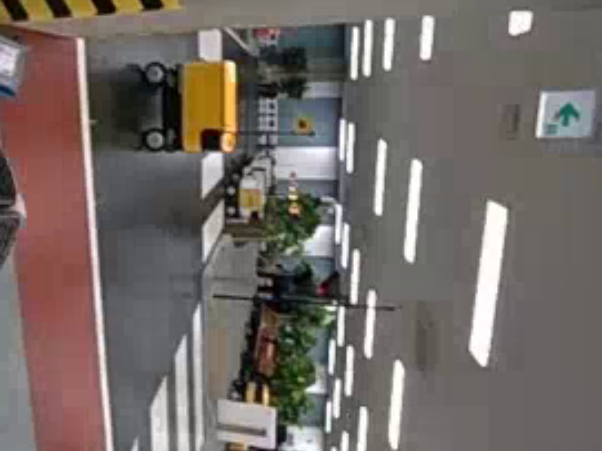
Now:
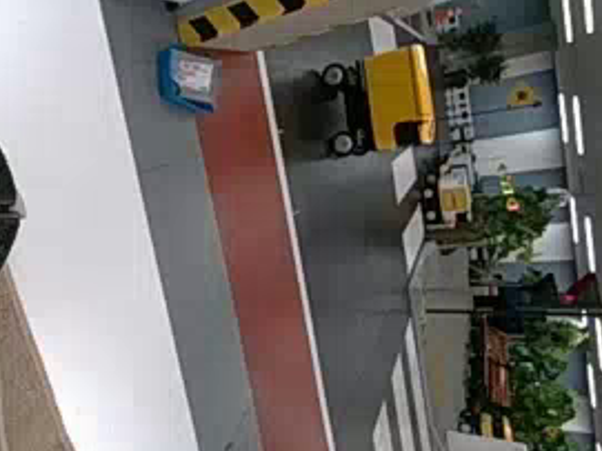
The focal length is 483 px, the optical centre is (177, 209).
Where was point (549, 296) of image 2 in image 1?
[307, 287]
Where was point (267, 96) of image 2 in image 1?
[83, 84]
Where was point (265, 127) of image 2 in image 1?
[76, 116]
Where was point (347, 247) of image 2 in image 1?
[147, 236]
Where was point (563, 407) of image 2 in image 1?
[307, 375]
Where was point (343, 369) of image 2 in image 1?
[128, 350]
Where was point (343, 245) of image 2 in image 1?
[143, 234]
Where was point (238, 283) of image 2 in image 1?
[26, 270]
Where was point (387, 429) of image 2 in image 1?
[165, 404]
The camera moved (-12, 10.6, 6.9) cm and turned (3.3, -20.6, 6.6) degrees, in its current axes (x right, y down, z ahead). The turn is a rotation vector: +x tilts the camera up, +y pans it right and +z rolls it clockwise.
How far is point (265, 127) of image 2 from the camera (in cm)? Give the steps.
Match in image 1: (76, 116)
Lens distortion: small
Without the rotation = (76, 116) rotated by (-3.3, 20.6, -6.6) degrees = (243, 148)
Disparity in x = 243 - 265 = -22 px
Pixels from centre = 243 - 177 = 66 px
Depth = (focal length × move right - pixels from centre × move ahead) / disparity = (483 × (-12) - 66 × 6.9) / (-22) = (-5796 - 455.4) / (-22) = -6251.4 / (-22) = 284.2 cm
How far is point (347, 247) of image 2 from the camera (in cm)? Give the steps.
Match in image 1: (147, 236)
Lens distortion: small
Without the rotation = (147, 236) rotated by (-3.3, 20.6, -6.6) degrees = (330, 259)
Disparity in x = 330 - 347 = -17 px
Pixels from centre = 330 - 177 = 153 px
Depth = (focal length × move right - pixels from centre × move ahead) / disparity = (483 × (-12) - 153 × 6.9) / (-17) = (-5796 - 1055.7) / (-17) = -6851.7 / (-17) = 403.0 cm
